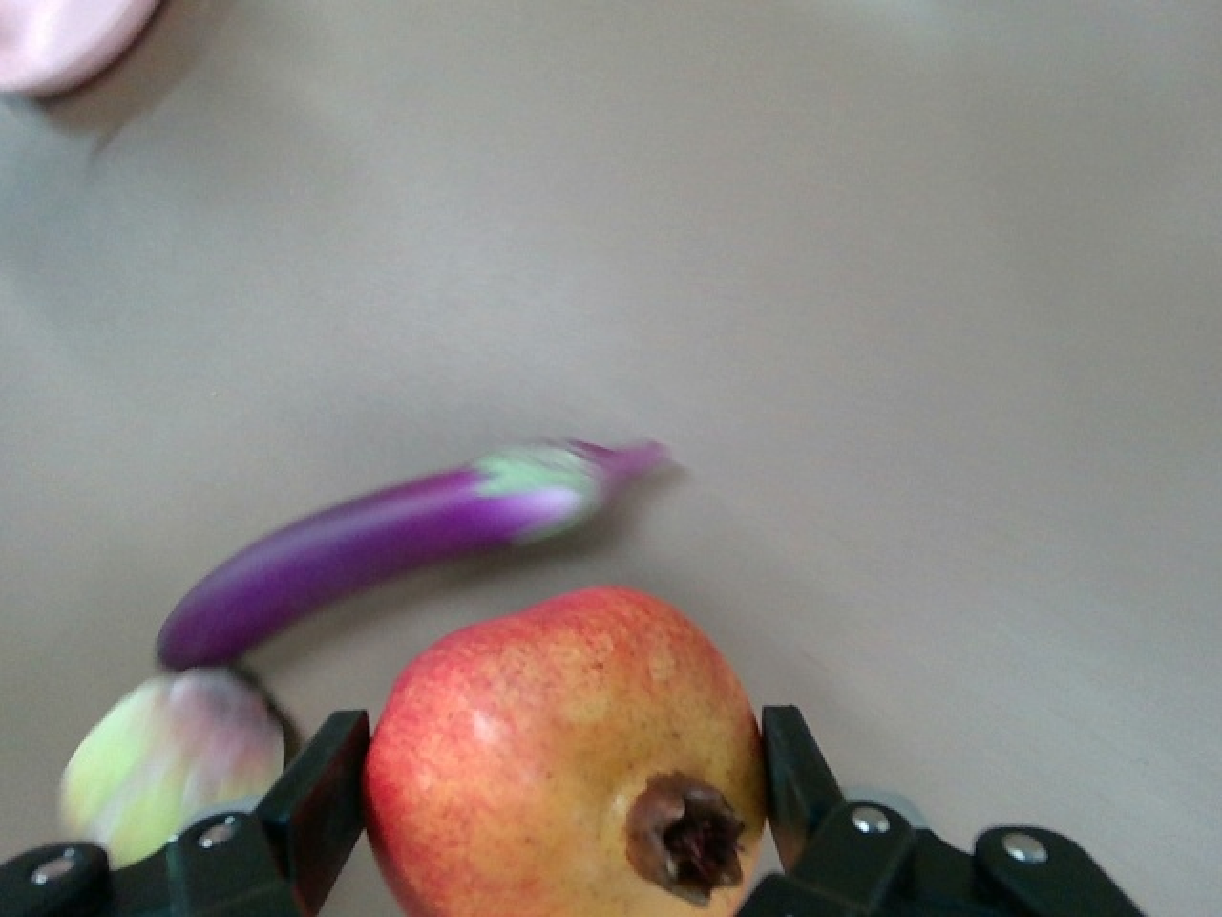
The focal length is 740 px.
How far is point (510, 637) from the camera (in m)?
0.133
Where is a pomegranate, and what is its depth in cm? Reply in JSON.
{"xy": [566, 761], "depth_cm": 11.7}
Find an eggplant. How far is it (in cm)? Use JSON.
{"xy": [382, 551], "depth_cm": 30.4}
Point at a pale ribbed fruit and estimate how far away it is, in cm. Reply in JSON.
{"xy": [161, 761], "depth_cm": 27.4}
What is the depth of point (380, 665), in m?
0.326
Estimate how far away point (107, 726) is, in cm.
28.3
